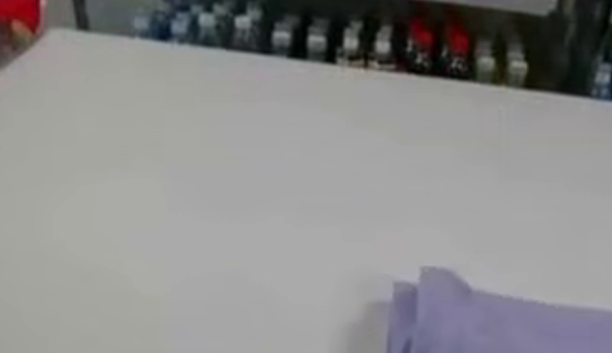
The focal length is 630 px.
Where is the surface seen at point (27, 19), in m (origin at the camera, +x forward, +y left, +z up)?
(0.555, 0.219, 0.123)

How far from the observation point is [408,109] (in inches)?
18.61

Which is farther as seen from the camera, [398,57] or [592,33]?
[398,57]

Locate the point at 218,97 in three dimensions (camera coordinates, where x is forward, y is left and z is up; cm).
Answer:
(47.3, 6.0, 5.5)

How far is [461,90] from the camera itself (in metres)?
0.508

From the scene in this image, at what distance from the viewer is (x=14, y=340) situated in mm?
263

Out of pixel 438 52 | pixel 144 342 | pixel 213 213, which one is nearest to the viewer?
pixel 144 342

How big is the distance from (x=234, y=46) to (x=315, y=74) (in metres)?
0.873

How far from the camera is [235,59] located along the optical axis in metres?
0.536

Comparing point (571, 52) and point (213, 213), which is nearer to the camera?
point (213, 213)

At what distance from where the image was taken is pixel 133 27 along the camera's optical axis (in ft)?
4.612

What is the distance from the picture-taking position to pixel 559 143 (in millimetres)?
433

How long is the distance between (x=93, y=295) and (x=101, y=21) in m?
1.174

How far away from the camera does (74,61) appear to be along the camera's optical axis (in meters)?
0.517

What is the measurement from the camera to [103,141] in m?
0.408

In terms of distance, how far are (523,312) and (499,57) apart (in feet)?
3.923

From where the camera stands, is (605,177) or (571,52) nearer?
(605,177)

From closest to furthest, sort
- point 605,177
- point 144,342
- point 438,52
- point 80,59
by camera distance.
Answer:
point 144,342 → point 605,177 → point 80,59 → point 438,52

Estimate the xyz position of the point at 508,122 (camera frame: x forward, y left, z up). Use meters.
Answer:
(0.461, -0.154, 0.041)

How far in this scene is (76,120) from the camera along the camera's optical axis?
43.2 centimetres

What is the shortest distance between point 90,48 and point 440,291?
1.257 ft

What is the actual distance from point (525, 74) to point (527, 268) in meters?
1.135

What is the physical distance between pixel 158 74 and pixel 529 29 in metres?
1.175
